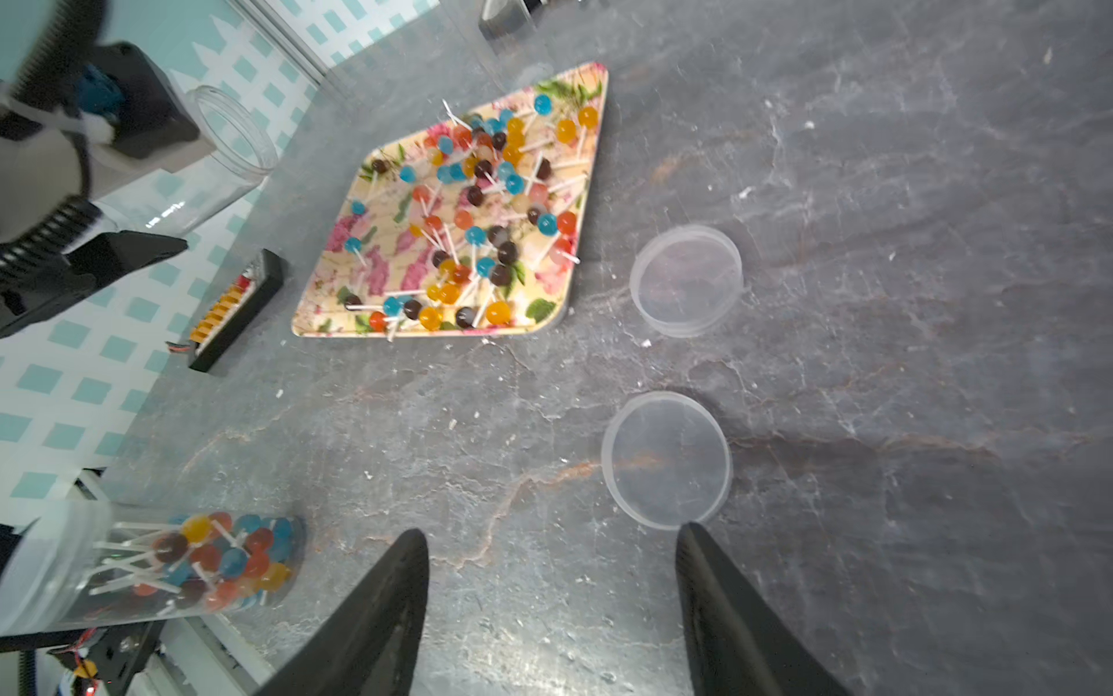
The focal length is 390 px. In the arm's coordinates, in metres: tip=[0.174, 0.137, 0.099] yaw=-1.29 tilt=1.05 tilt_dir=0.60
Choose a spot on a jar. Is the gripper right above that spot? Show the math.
Jar: at (106, 564)
Where the gripper would land: (654, 564)
Error right in the image ≈ -0.248 m
Error up in the image ≈ -0.002 m
Image right, in the arm's axes = (cos(yaw), sin(yaw)) = (cos(-1.29), sin(-1.29)) = (0.277, -0.961)
Image up, in the arm's axes = (-sin(yaw), cos(yaw)) = (0.961, 0.277)
Move = error right * image right + error up * image up = -0.248 * (0.277, -0.961) + (-0.002) * (0.961, 0.277) = (-0.071, 0.238) m
Target = tip + move = (0.174, 0.137) + (-0.071, 0.238) = (0.103, 0.375) m
Length of the move = sqrt((-0.071)^2 + 0.238^2) = 0.248 m
Lined up (within 0.02 m)? 0.248 >= 0.02, so no
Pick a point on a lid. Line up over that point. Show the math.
Lid: at (666, 455)
Where the gripper would land: (654, 564)
Error right in the image ≈ 0.012 m
Error up in the image ≈ 0.041 m
Image right, in the arm's axes = (cos(yaw), sin(yaw)) = (cos(-1.29), sin(-1.29)) = (0.277, -0.961)
Image up, in the arm's axes = (-sin(yaw), cos(yaw)) = (0.961, 0.277)
Move = error right * image right + error up * image up = 0.012 * (0.277, -0.961) + 0.041 * (0.961, 0.277) = (0.043, 0.000) m
Target = tip + move = (0.174, 0.137) + (0.043, 0.000) = (0.217, 0.137) m
Length of the move = sqrt(0.043^2 + 0.000^2) = 0.043 m
Lined up already (within 0.02 m)? 0.043 >= 0.02, so no
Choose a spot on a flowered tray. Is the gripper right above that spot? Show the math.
Flowered tray: at (377, 259)
Where the gripper would land: (654, 564)
Error right in the image ≈ -0.230 m
Error up in the image ≈ 0.235 m
Image right, in the arm's axes = (cos(yaw), sin(yaw)) = (cos(-1.29), sin(-1.29)) = (0.277, -0.961)
Image up, in the arm's axes = (-sin(yaw), cos(yaw)) = (0.961, 0.277)
Move = error right * image right + error up * image up = -0.230 * (0.277, -0.961) + 0.235 * (0.961, 0.277) = (0.162, 0.286) m
Target = tip + move = (0.174, 0.137) + (0.162, 0.286) = (0.336, 0.423) m
Length of the move = sqrt(0.162^2 + 0.286^2) = 0.329 m
Lined up (within 0.02 m)? 0.329 >= 0.02, so no
